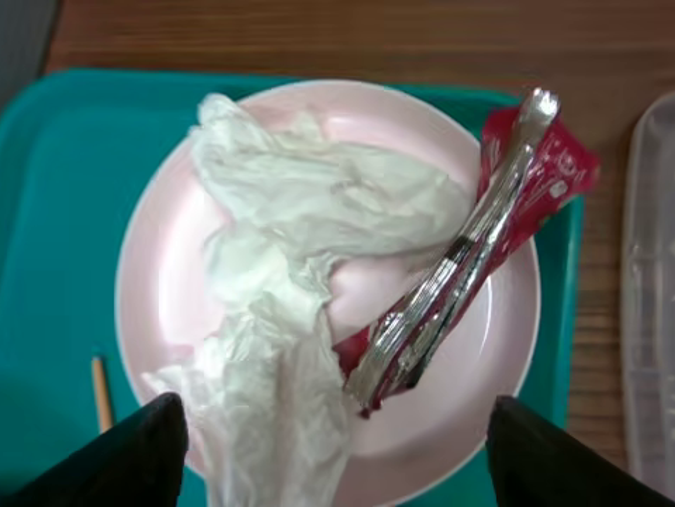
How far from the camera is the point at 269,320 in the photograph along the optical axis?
0.201 m

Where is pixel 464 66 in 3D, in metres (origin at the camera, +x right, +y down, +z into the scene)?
(0.063, -0.093, 0.227)

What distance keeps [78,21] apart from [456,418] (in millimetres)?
308

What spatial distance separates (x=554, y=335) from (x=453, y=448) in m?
0.062

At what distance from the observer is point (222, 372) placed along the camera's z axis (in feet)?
0.649

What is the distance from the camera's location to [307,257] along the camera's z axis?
0.650 ft

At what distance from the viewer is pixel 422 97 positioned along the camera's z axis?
208 mm

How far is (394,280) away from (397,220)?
0.101ft

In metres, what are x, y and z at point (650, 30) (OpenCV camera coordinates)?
(0.147, -0.105, 0.213)

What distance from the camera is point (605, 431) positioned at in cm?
18.9

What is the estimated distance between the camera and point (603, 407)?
7.48 inches

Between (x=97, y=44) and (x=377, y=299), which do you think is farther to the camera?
(x=97, y=44)

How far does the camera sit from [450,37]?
0.230m

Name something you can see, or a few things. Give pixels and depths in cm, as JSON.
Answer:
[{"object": "plate", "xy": [170, 282], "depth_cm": 22.3}, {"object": "crumpled napkin", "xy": [297, 241], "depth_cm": 19.6}, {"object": "red wrapper", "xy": [506, 211], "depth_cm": 16.3}]

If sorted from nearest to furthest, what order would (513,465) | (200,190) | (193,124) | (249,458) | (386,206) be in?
(513,465) < (249,458) < (386,206) < (200,190) < (193,124)

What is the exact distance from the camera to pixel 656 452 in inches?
7.13

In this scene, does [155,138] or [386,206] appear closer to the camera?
[386,206]

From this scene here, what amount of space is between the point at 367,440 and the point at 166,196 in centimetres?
14.6
